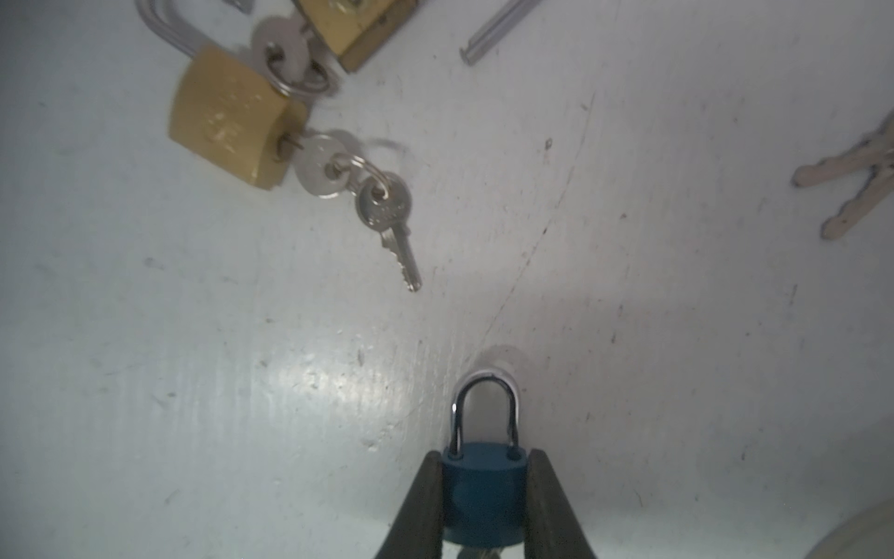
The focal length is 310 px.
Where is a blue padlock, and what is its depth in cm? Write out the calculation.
Position in the image: (485, 468)
Endpoints: (442, 458), (526, 458)
Size in pixels = 526 - 442 = 84 px
Real size ≈ 2.3 cm
Distance from the camera = focal length × real size / size in pixels = 310 × 2.3 / 84 = 8.5 cm
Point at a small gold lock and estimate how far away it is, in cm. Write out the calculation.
Position in the image: (234, 121)
Endpoints: (212, 162), (262, 76)
Size in pixels = √((262 - 212)² + (162 - 76)²) = 99 px
Real size ≈ 2.4 cm
Distance from the camera = focal length × real size / size in pixels = 310 × 2.4 / 99 = 7.5 cm
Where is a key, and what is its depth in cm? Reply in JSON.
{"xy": [324, 181], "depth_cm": 8.5}
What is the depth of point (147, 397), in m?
0.094
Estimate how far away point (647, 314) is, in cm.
9.4
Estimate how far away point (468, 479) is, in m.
0.080
